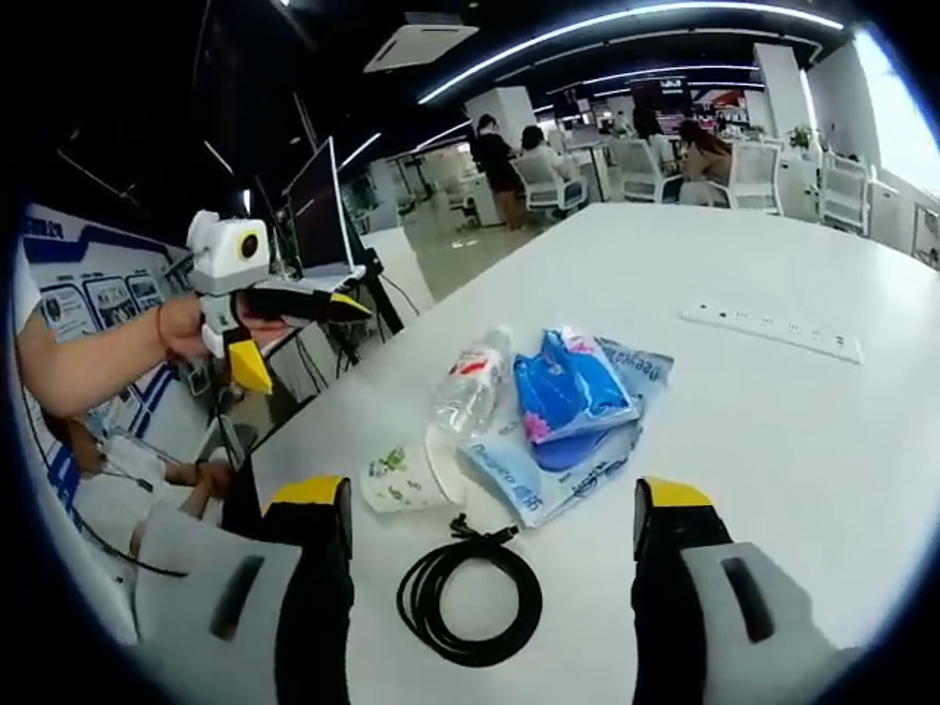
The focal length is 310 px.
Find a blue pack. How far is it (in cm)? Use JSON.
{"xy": [573, 395], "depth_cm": 27.6}
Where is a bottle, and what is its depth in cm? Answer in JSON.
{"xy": [467, 392], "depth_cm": 30.7}
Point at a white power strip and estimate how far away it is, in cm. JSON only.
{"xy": [729, 315], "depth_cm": 32.4}
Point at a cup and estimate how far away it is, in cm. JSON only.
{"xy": [416, 476], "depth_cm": 23.1}
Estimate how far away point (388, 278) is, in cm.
191.9
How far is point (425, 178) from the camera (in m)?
4.550
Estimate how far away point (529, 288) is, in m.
0.558
